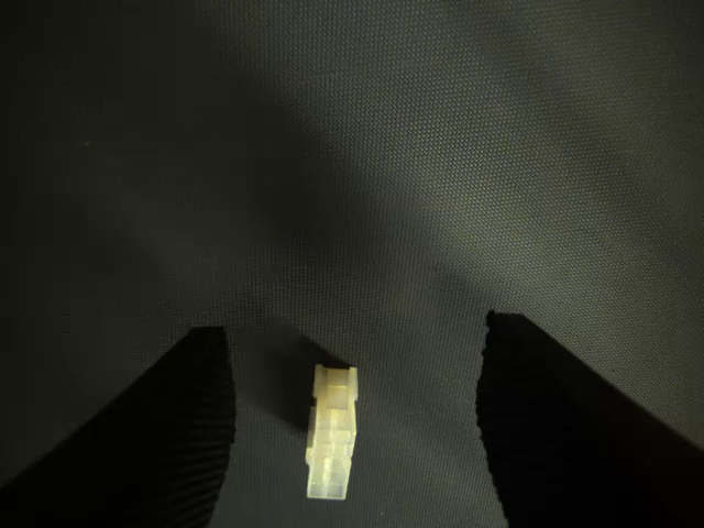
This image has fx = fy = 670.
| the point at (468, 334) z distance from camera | 7 inches |
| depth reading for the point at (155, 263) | 7 inches |
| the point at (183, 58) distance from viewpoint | 6 inches |
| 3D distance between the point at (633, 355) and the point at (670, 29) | 3 inches |
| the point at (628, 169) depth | 7 inches |
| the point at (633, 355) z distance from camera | 8 inches |
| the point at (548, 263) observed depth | 7 inches |
